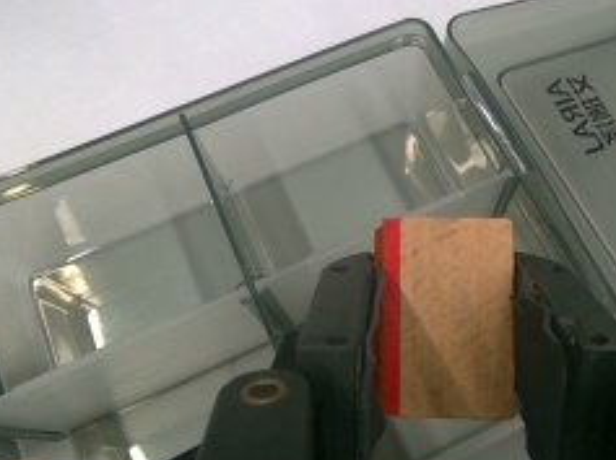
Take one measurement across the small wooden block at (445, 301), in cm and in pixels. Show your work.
Actual span ≈ 3.2 cm
Endpoints: (445, 219), (445, 417)
Span in pixels = 417 − 219 = 198 px
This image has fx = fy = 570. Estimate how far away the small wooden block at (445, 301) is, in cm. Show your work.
Depth = focal length × actual span / span in pixels = 570 × 3.2 / 198 = 9.2 cm
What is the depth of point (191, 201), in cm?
16.5
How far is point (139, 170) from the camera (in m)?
0.14
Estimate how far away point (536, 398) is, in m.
0.08
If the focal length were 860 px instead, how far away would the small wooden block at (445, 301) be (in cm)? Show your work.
Depth = focal length × actual span / span in pixels = 860 × 3.2 / 198 = 13.9 cm
